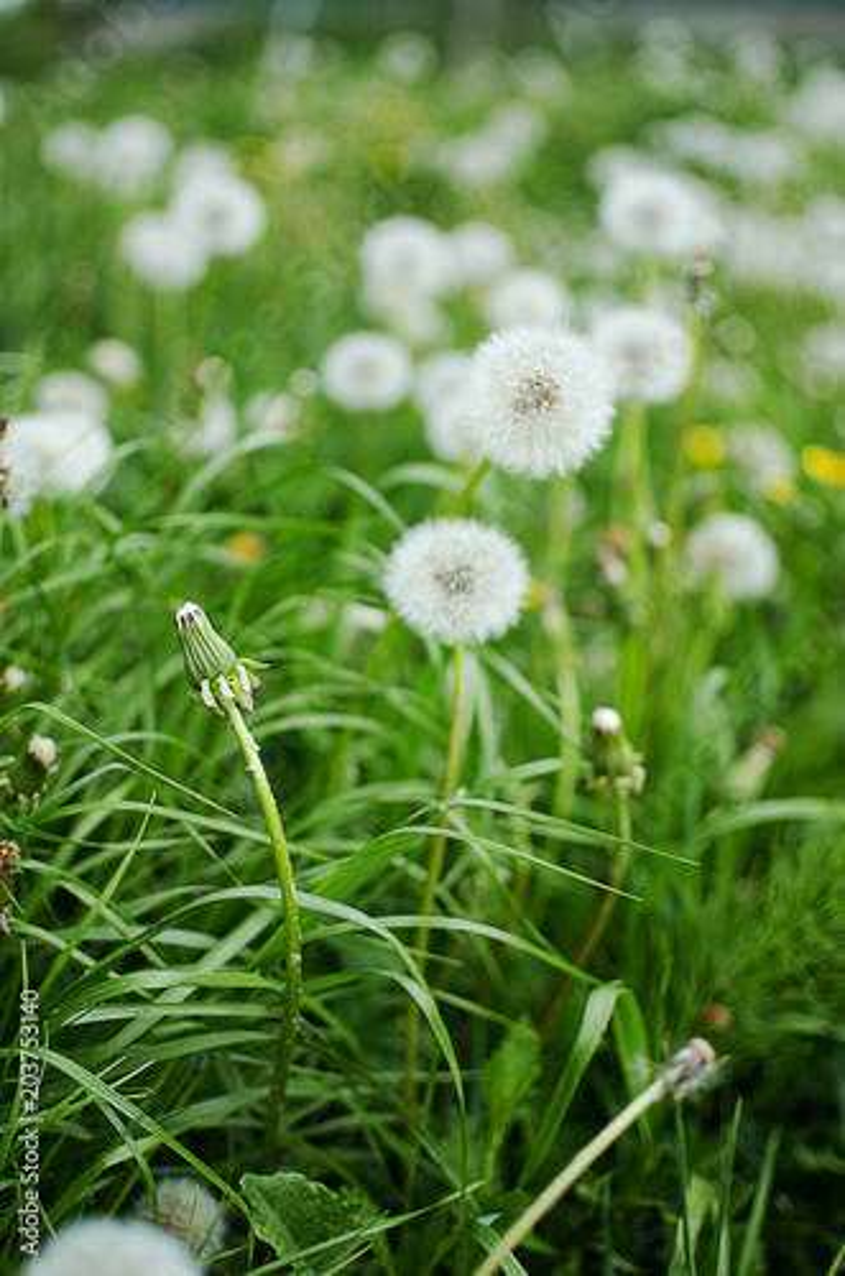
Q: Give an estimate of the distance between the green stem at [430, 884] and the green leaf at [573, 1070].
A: 72 mm
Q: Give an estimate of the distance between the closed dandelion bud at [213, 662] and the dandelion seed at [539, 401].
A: 123 mm
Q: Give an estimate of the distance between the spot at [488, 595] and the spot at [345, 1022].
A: 169 mm
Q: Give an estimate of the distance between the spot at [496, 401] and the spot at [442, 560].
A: 49 mm
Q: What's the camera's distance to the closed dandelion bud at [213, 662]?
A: 368 mm
